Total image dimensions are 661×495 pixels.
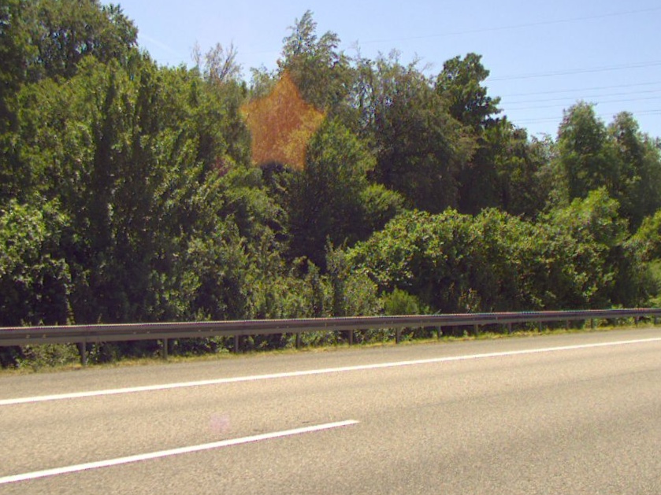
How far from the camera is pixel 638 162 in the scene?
3130 inches

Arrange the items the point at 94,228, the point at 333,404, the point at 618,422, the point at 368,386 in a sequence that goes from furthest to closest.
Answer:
the point at 94,228
the point at 368,386
the point at 333,404
the point at 618,422

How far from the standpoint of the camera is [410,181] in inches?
2689

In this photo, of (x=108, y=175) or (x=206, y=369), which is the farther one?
(x=108, y=175)

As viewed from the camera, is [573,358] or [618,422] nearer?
[618,422]

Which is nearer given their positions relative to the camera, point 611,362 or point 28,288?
point 611,362

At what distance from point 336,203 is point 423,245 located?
23234mm

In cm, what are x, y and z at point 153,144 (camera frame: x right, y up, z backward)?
(-517, 291, -2242)

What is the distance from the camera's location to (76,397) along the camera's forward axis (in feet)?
32.3

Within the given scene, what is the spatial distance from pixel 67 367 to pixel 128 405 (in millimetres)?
4925

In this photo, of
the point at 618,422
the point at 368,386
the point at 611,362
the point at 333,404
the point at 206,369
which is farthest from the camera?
the point at 611,362

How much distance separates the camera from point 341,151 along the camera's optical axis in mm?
51615

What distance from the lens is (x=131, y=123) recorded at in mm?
21427

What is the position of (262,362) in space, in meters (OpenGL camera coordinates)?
(-1.30, -2.13, -14.90)

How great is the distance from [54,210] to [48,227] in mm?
1658

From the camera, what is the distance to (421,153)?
6579 centimetres

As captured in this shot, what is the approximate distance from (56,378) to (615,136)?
244 feet

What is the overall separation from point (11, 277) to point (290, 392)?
9486mm

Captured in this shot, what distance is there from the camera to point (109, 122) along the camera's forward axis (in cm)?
2085

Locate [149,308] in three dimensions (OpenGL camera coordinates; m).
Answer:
(-4.52, -1.48, -19.11)

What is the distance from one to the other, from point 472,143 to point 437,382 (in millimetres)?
58288

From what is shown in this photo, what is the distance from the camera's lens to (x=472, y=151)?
6866 cm

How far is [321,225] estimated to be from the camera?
50.4m
